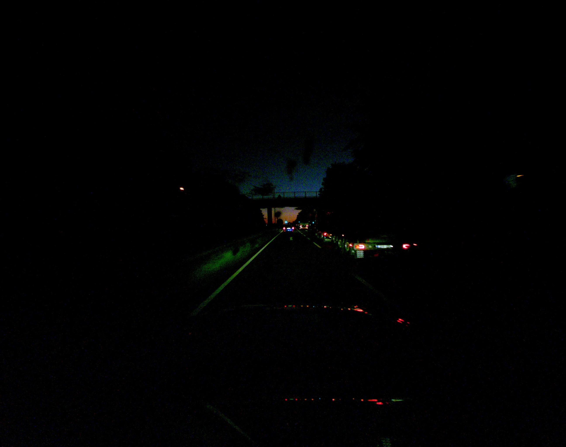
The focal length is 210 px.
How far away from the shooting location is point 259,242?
14997mm

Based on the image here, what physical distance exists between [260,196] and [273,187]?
19.8 m

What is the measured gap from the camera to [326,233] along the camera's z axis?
47.7 feet

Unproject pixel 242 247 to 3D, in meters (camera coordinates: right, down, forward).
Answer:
(-1.86, 1.02, 8.78)

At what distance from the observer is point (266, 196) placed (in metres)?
35.8

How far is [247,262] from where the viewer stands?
8.17 m

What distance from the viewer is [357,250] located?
7.84 meters

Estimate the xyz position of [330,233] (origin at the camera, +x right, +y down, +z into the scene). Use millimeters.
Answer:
(2612, 640, 12614)

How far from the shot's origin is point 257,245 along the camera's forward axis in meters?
13.6

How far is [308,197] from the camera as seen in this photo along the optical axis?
35.3 metres

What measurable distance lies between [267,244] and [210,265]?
915 cm

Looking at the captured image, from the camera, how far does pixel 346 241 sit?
29.7 feet

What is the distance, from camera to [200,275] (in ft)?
16.5

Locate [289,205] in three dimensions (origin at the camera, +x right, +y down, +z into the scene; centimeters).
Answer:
(52, -303, 3967)
